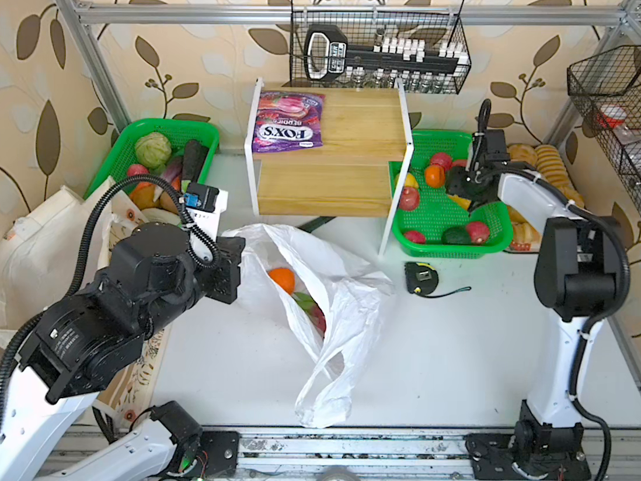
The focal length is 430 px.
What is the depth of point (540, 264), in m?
0.60
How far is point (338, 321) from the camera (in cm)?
71.0
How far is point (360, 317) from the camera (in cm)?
72.1
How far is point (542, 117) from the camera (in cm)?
116.3
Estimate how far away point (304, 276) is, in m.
0.72
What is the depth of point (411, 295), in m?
0.94
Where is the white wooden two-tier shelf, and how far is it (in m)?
(308, 152), 0.768 m
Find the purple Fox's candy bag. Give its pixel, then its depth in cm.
(284, 119), 78.8 cm
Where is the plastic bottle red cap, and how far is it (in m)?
(613, 117), 0.819 m
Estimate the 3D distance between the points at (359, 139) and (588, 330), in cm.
45.4
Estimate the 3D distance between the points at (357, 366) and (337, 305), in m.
0.11
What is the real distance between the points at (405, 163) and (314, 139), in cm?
16.8
